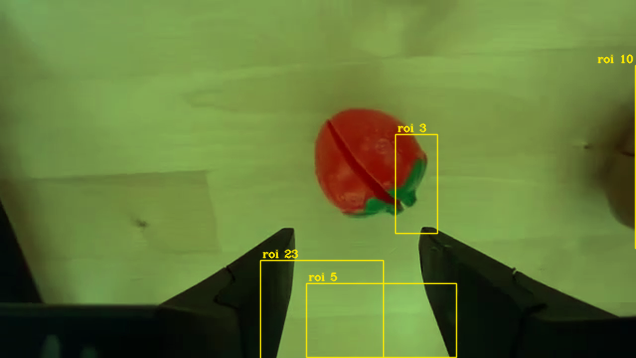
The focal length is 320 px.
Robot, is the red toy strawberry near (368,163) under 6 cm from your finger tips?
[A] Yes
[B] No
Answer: A
